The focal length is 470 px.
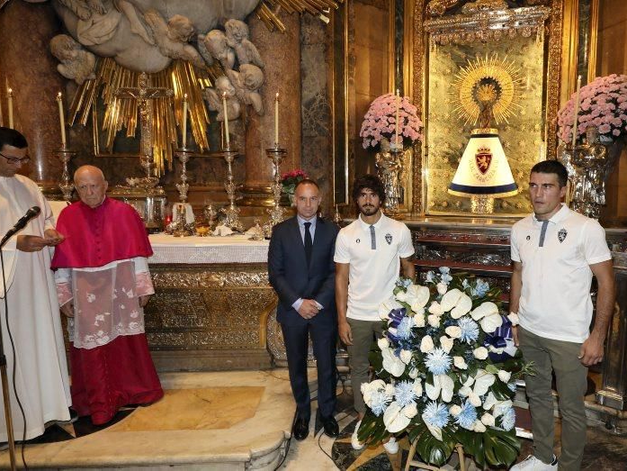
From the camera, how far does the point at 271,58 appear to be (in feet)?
19.3

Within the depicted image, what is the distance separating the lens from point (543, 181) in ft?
9.01

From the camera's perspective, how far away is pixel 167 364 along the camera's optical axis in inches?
193

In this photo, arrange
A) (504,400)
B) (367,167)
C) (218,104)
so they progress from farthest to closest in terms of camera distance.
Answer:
(367,167)
(218,104)
(504,400)

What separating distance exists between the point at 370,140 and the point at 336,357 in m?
3.25

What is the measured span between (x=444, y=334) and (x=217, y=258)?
2772mm

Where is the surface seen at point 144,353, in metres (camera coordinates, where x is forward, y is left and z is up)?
(4.12, 1.46, -1.02)

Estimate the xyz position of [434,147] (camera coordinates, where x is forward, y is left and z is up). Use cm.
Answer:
(728, -189, 138)

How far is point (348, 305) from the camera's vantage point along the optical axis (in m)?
3.49

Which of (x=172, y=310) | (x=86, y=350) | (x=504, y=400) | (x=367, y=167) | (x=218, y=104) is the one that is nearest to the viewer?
(x=504, y=400)

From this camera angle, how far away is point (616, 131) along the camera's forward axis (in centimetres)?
514

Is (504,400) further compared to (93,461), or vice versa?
(93,461)

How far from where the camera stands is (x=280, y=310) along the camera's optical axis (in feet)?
11.9

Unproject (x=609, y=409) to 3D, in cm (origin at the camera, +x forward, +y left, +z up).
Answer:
(367, -236, -139)

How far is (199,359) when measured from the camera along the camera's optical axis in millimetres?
4886

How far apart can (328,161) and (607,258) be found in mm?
4153

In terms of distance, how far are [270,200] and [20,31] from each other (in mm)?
3462

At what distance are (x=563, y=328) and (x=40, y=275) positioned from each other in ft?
11.8

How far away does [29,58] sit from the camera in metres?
5.65

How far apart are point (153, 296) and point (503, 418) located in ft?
11.8

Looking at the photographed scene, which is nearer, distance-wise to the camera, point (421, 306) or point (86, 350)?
point (421, 306)

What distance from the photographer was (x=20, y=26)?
220 inches

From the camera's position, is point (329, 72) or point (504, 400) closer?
point (504, 400)
